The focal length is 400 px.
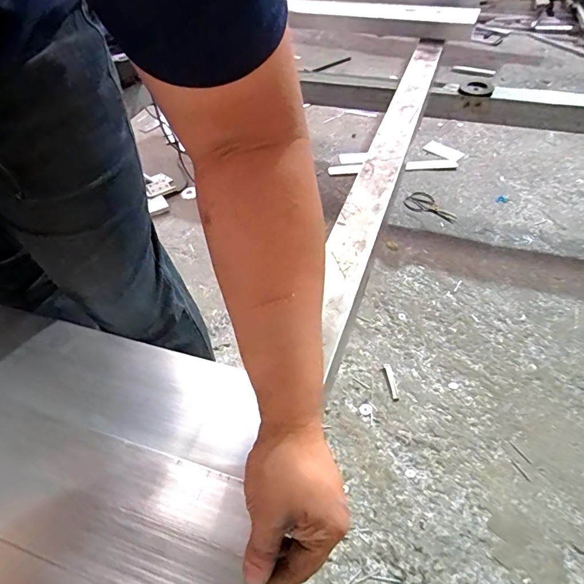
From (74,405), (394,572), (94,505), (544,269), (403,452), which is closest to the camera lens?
(94,505)

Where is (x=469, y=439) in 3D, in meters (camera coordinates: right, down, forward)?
(0.393, 0.326, 0.880)

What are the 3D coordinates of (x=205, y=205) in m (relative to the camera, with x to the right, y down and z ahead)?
(-0.065, -0.064, 0.296)

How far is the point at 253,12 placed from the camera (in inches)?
8.38

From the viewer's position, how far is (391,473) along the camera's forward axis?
844mm

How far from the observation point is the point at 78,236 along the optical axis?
456mm

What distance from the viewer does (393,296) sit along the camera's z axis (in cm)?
114.6

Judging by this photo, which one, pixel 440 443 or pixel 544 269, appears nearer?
pixel 440 443

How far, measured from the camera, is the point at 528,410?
920 mm

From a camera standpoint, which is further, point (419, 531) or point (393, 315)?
point (393, 315)

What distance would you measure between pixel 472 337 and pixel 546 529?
17.64 inches

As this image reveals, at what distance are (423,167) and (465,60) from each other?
0.887 metres

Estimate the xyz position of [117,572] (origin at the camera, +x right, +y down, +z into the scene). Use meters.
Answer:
(-0.133, 0.213, 0.303)

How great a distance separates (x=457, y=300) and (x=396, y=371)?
1.017 ft

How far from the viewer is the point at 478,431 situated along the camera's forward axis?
34.99 inches

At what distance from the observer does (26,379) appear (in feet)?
1.399

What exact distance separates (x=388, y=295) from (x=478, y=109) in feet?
2.136

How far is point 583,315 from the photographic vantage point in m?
1.097

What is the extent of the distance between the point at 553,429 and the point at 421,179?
988 millimetres

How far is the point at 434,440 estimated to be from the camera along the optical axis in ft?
2.897

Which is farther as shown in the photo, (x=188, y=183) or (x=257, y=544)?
(x=188, y=183)

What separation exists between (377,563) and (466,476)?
0.831 ft

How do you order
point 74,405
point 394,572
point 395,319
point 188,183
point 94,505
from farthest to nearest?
point 188,183 → point 395,319 → point 394,572 → point 74,405 → point 94,505
